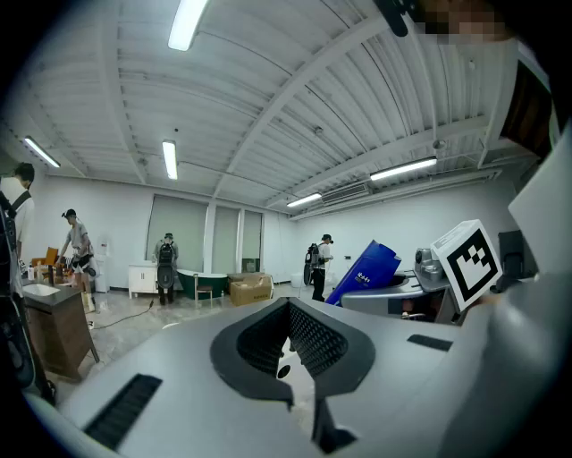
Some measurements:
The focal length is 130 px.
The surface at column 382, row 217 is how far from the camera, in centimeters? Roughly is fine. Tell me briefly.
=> From the viewpoint of this photo, the surface at column 382, row 217 is 323cm away.
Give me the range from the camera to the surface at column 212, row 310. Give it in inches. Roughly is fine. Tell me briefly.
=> The surface at column 212, row 310 appears at a camera distance of 89in.
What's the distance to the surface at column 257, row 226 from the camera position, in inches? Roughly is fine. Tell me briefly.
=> The surface at column 257, row 226 has a depth from the camera of 185in.
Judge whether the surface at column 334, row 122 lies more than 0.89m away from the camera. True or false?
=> True.
